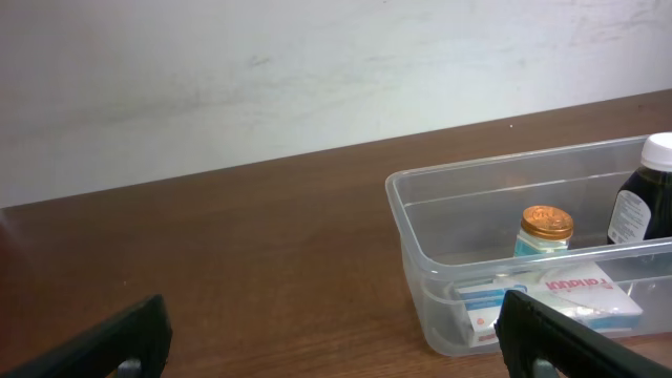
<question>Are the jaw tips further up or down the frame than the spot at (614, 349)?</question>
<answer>Up.</answer>
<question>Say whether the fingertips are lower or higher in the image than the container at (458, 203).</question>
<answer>Lower.</answer>
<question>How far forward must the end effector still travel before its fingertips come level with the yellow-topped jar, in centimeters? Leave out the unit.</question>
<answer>18.4</answer>
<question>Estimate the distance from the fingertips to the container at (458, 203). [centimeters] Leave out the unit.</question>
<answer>26.0</answer>
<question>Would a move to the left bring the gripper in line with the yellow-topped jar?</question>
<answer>No.</answer>
